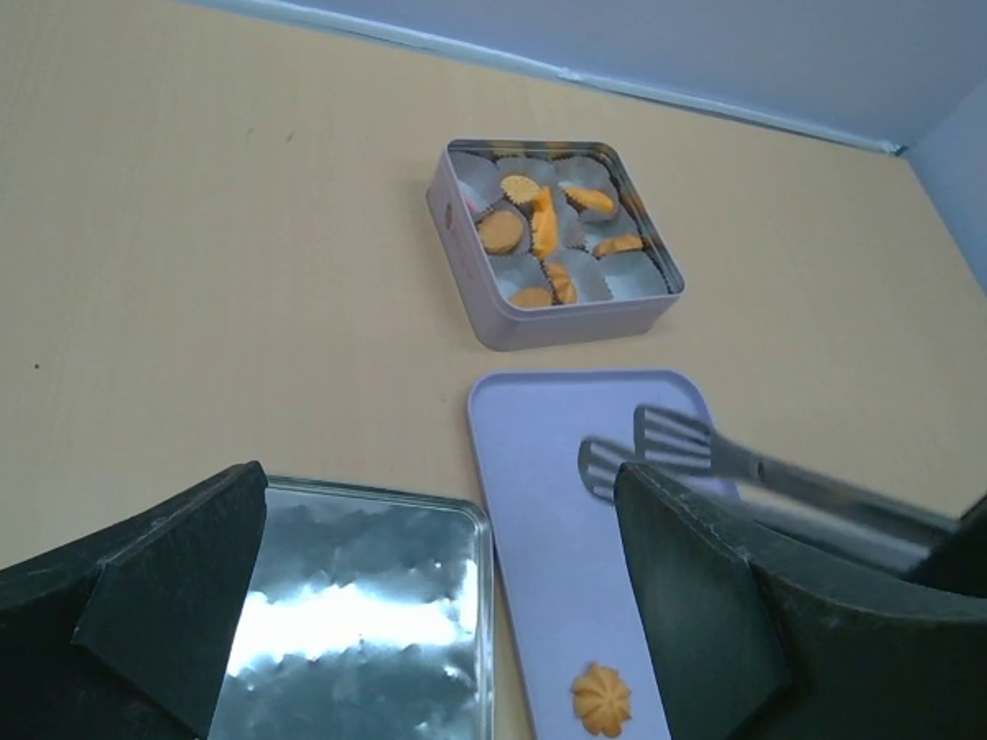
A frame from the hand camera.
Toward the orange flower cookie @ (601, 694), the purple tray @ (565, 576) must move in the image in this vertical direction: down.
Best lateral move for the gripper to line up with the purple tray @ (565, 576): right.
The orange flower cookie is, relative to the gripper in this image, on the right.
